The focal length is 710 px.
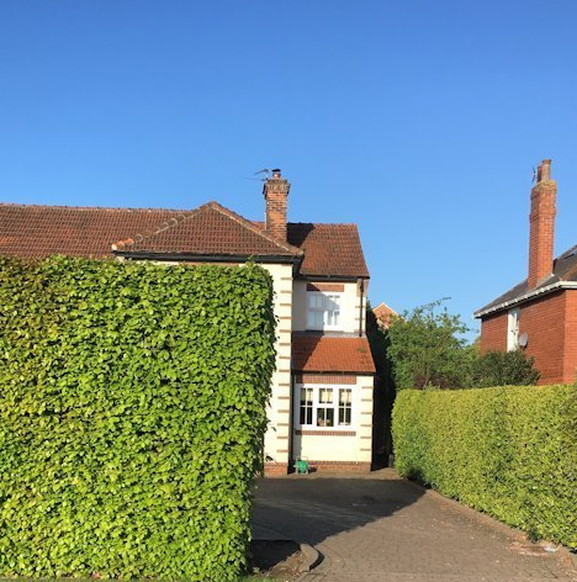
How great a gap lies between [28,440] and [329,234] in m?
18.8

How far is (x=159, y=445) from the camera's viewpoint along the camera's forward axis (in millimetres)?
7979

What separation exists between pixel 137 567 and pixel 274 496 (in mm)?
8989

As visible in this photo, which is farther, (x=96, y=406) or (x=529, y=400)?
(x=529, y=400)

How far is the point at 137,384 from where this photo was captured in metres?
8.03

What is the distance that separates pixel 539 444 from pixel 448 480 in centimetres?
595

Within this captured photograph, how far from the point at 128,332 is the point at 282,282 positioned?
12.9 metres

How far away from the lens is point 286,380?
2126 centimetres

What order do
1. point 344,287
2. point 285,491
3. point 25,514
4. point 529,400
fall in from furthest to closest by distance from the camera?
point 344,287 → point 285,491 → point 529,400 → point 25,514

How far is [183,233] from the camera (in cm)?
2066

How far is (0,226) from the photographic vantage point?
76.4ft

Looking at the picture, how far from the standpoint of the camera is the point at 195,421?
8035mm

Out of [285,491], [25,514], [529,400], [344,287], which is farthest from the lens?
[344,287]

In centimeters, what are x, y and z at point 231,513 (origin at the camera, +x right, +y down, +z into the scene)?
(-66, 255, 805)

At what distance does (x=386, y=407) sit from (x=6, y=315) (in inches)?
797

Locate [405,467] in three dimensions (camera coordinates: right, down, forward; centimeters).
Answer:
(345, 525, 2108)

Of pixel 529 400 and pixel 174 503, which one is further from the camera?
pixel 529 400

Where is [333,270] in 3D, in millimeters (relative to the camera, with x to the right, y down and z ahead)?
(1499, -676, 23892)

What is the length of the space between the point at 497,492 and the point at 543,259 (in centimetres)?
1307

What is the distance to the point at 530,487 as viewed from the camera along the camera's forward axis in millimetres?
10947

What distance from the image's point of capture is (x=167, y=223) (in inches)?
823

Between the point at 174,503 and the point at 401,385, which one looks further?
the point at 401,385

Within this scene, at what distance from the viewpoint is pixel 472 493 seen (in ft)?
46.3
